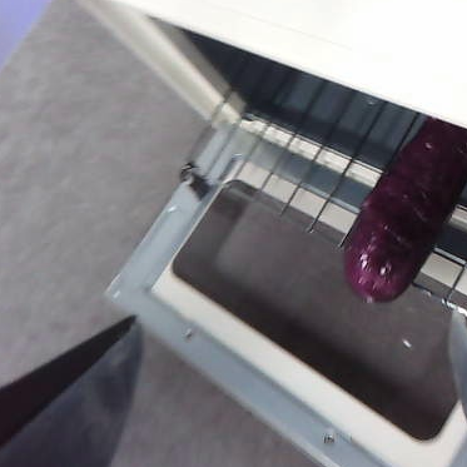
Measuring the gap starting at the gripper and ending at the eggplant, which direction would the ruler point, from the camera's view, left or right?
right
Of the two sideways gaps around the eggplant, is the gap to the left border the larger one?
yes
